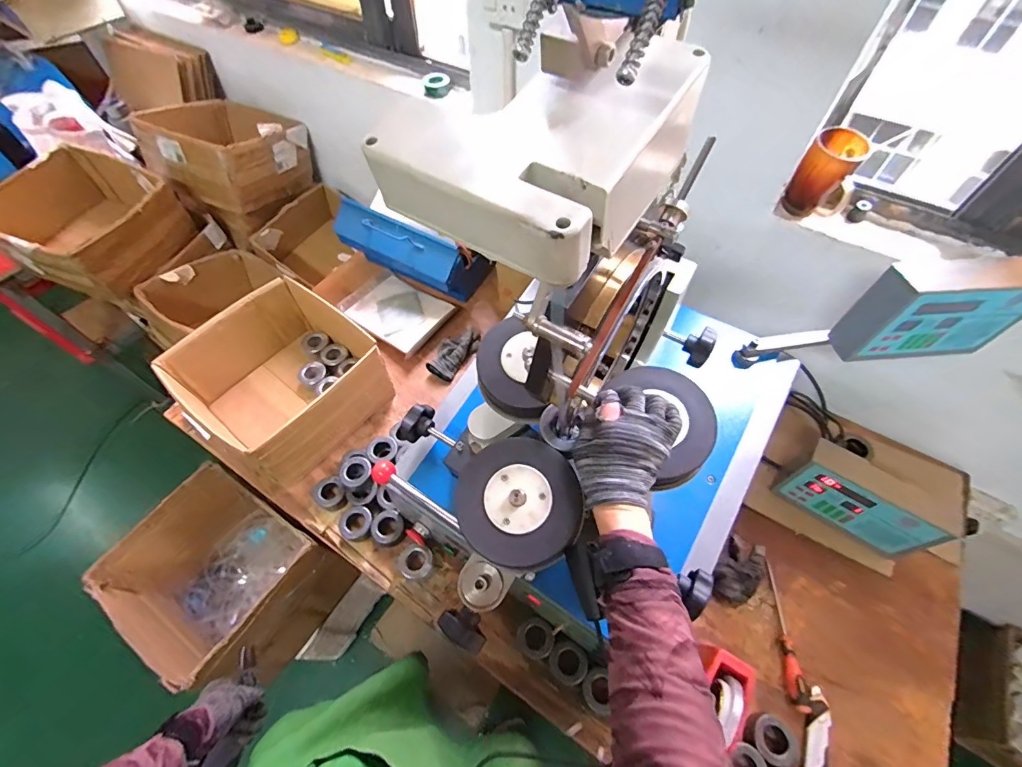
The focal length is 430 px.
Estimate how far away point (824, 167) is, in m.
0.672
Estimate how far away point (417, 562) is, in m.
0.781
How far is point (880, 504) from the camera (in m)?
0.763
